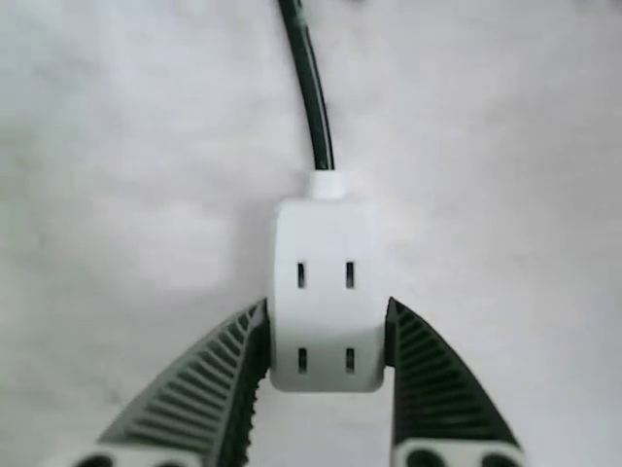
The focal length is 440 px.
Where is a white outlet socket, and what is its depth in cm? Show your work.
Position in the image: (326, 293)
Endpoints: (328, 198), (328, 391)
Size in pixels = 391 - 198 = 193 px
Physical size: about 4.9 cm
Depth = focal length * physical size / size in pixels = 440 * 4.9 / 193 = 11.2 cm
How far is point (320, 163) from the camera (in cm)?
10.8
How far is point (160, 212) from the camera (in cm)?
11.5
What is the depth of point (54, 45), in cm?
9.9
